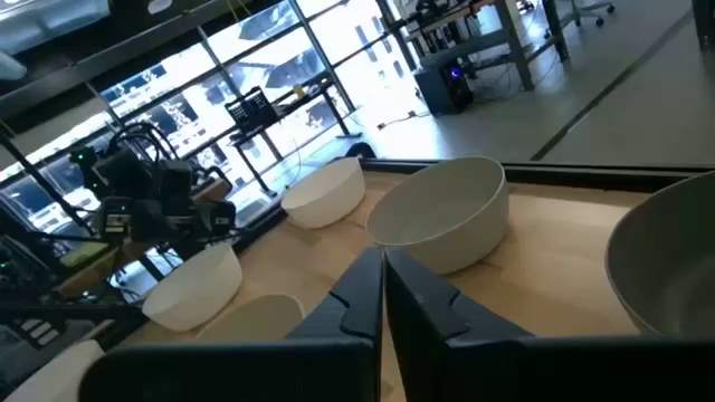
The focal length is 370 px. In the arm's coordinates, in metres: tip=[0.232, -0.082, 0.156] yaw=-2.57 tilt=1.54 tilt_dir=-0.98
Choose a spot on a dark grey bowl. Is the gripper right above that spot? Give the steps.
Dark grey bowl: pixel (661, 245)
Spot straight below the gripper: below the image
Offset right in the image ≈ 0.140 m
Offset up in the image ≈ 0.116 m
Image right, in the arm's axes = (cos(yaw), sin(yaw)) = (cos(-2.57), sin(-2.57)) = (-0.841, -0.541)
Image up, in the arm's axes = (-sin(yaw), cos(yaw)) = (0.541, -0.841)
Move = offset right × image right + offset up × image up = 0.140 × (-0.841, -0.541) + 0.116 × (0.541, -0.841) = (-0.055, -0.173) m
New position = tip + move = (0.232, -0.082) + (-0.055, -0.173) = (0.177, -0.255) m
Distance to move = √((-0.055)² + (-0.173)²) = 0.182 m
Lined up (within 0.02 m)? 0.182 ≥ 0.02, so no
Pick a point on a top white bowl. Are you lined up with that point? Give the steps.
Top white bowl: pixel (438, 218)
Spot straight below the gripper: below the image
Offset right in the image ≈ 0.016 m
Offset up in the image ≈ 0.320 m
Image right, in the arm's axes = (cos(yaw), sin(yaw)) = (cos(-2.57), sin(-2.57)) = (-0.841, -0.541)
Image up, in the arm's axes = (-sin(yaw), cos(yaw)) = (0.541, -0.841)
Move = offset right × image right + offset up × image up = 0.016 × (-0.841, -0.541) + 0.320 × (0.541, -0.841) = (0.160, -0.278) m
New position = tip + move = (0.232, -0.082) + (0.160, -0.278) = (0.392, -0.360) m
Distance to move = √(0.160² + (-0.278)²) = 0.321 m
Lined up (within 0.02 m)? 0.321 ≥ 0.02, so no
